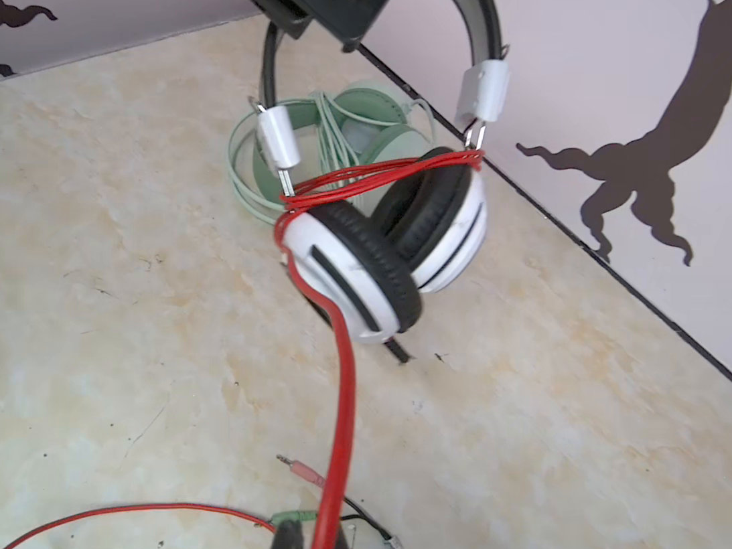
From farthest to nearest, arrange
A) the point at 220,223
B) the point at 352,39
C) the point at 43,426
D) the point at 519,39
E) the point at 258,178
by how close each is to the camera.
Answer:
the point at 519,39, the point at 258,178, the point at 220,223, the point at 43,426, the point at 352,39

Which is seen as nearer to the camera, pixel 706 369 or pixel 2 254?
pixel 2 254

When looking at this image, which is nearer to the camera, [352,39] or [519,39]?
[352,39]

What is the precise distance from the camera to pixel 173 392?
0.361 metres

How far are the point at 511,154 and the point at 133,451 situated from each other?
2.005 feet

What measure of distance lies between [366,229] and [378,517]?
23.5 centimetres

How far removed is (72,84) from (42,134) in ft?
0.284

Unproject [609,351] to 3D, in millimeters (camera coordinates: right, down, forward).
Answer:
(273, 83, 557)

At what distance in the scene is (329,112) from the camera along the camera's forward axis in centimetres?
51.5

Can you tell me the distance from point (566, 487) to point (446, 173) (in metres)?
0.318

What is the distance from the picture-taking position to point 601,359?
546 millimetres

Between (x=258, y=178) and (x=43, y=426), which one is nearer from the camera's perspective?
(x=43, y=426)

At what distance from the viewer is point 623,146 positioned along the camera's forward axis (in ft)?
2.016

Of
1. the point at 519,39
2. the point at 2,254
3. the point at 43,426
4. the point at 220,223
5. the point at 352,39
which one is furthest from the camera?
the point at 519,39

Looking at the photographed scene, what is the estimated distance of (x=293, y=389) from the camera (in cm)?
40.0

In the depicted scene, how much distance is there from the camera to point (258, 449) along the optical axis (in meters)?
0.362

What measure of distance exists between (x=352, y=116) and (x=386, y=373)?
26.7 centimetres

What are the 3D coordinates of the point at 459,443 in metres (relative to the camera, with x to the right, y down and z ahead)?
(0.082, 0.147, 0.430)

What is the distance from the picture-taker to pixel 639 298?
0.667 m

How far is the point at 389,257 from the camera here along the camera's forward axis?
0.874 ft

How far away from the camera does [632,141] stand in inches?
23.85

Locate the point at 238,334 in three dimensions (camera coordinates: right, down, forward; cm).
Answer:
(-12.2, 5.2, 40.8)

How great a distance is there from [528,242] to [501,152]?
159 mm
